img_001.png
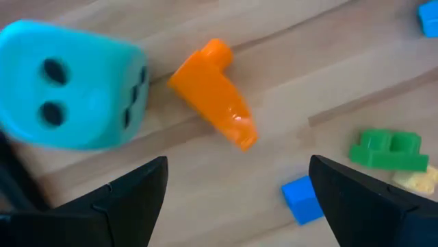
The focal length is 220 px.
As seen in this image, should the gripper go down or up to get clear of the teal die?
Down.
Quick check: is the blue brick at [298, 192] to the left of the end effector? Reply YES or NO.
NO.
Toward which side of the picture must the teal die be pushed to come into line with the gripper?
Right.
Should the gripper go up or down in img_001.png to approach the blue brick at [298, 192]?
Down.
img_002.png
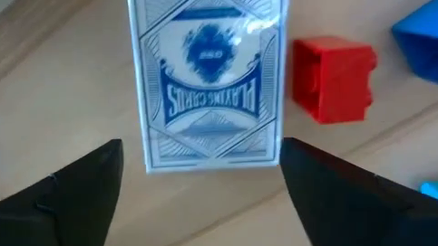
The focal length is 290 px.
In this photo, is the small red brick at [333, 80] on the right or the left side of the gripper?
Right.
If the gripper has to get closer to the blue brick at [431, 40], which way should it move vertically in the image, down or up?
Up.
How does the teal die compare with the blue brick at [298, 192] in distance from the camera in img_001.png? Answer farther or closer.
Closer.
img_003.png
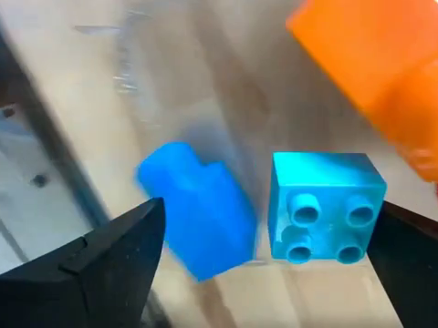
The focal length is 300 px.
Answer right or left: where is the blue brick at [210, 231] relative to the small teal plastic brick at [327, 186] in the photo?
Left.
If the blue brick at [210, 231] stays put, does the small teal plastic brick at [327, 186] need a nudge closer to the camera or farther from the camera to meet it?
Farther.
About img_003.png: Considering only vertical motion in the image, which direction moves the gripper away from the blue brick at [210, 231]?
Up.
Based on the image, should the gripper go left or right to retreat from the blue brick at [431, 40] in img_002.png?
Left.
